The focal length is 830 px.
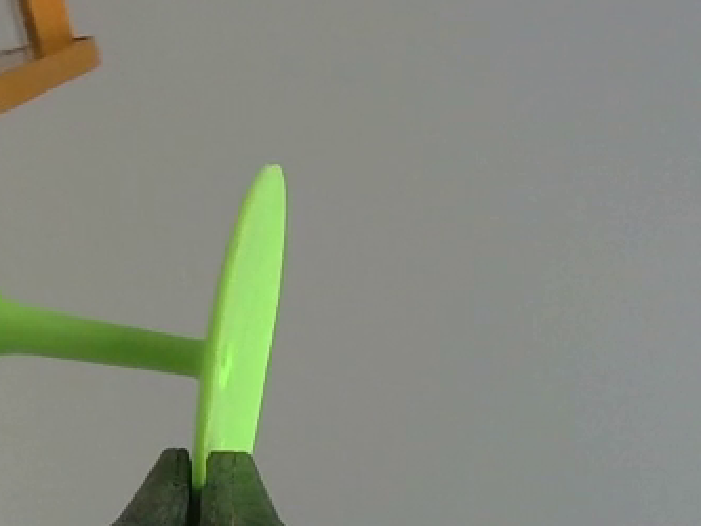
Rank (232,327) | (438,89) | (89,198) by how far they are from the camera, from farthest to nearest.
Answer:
(89,198) > (438,89) > (232,327)

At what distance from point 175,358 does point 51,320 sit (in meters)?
0.025

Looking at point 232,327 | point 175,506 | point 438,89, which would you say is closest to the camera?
point 175,506

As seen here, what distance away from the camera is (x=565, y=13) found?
1.230 ft

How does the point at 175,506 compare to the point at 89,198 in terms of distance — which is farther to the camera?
the point at 89,198

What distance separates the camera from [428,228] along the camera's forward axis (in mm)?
406

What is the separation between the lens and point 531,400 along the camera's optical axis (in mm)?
423

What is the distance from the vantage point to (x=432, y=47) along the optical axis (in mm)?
385

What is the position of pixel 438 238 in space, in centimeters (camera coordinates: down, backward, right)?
(-1.1, -40.7, 4.1)

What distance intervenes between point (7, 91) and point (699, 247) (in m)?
0.300

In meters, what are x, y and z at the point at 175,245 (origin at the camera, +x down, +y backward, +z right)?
(-0.009, -0.424, -0.090)

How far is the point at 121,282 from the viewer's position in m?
0.434

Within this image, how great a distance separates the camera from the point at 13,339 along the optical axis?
149 millimetres

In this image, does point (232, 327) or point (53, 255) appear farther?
point (53, 255)

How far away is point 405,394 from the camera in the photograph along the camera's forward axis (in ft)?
1.414

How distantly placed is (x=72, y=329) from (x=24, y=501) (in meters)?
0.390

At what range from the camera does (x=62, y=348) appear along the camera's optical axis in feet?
0.490

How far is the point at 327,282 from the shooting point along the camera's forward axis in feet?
1.377

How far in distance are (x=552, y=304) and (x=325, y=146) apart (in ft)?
0.430

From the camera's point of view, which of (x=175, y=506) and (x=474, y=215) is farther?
(x=474, y=215)

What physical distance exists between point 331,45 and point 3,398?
0.896 ft

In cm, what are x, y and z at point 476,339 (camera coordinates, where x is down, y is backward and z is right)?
(3.9, -41.8, 6.1)

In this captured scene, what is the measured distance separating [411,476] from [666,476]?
0.412ft
